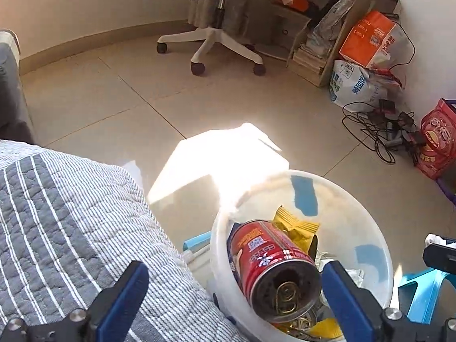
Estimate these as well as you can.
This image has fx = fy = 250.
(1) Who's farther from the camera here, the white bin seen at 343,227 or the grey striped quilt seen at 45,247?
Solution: The white bin
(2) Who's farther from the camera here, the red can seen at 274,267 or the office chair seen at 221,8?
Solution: The office chair
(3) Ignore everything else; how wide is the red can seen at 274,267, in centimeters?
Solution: 5.5 cm
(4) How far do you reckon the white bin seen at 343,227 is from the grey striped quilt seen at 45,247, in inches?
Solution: 13.7 in
